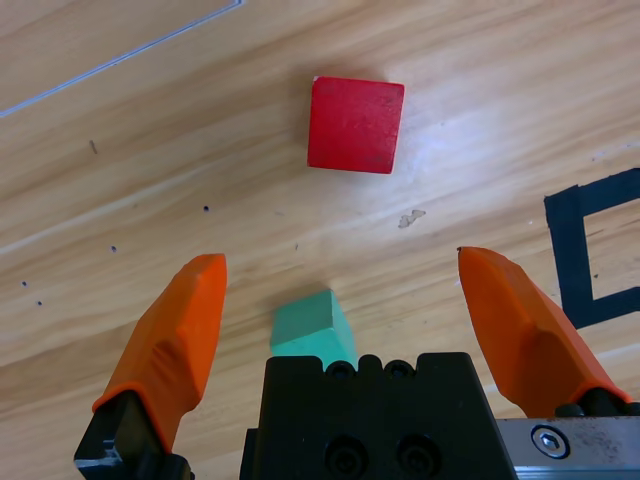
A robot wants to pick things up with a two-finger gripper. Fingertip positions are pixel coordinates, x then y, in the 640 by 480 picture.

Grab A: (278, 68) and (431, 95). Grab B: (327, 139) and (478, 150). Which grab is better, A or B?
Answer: A

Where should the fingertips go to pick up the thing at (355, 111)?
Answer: [[289, 113], [409, 126]]

